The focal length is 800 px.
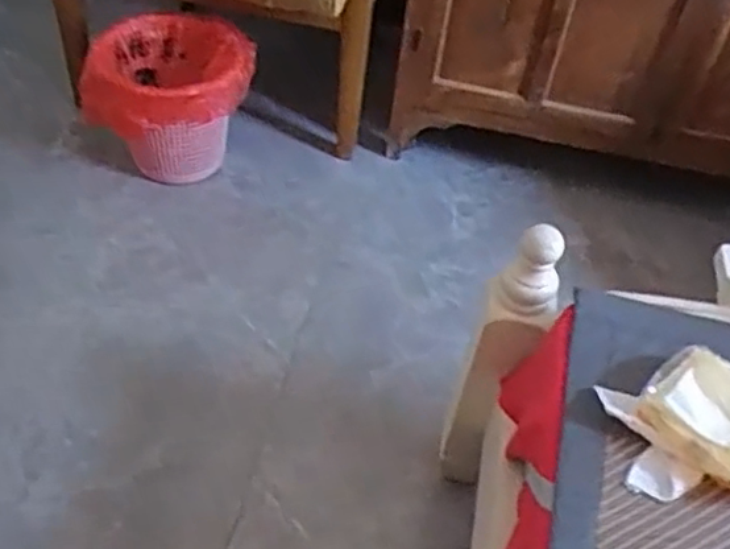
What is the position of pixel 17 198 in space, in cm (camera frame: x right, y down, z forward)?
(-66.3, -14.5, 153.1)

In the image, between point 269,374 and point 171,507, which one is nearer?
point 171,507

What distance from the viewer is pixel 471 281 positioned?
1488mm

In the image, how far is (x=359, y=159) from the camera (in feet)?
5.56

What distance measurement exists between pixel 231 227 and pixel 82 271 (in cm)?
29.0

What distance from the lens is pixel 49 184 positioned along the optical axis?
153.3 cm

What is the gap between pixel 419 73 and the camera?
1.54m

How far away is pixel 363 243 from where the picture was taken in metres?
1.53

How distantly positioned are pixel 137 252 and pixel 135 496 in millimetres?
521

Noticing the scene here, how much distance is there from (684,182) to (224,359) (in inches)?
37.71

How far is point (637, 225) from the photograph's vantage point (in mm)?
1596

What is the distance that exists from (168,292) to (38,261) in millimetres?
236

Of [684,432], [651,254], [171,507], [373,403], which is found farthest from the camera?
[651,254]

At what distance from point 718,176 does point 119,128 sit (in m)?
1.15

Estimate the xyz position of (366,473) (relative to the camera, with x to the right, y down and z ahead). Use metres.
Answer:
(0.003, 0.291, 1.174)

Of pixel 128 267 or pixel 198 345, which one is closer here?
pixel 198 345

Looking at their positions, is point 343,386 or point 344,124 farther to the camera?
point 344,124

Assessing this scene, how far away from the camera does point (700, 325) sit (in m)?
0.81

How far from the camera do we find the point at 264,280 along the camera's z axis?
1428 millimetres

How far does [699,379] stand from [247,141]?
1206 mm

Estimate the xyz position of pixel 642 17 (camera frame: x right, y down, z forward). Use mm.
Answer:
(480, -443, 1393)

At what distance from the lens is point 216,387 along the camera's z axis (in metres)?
1.27

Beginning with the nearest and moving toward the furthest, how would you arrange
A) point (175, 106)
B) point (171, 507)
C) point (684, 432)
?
1. point (684, 432)
2. point (171, 507)
3. point (175, 106)
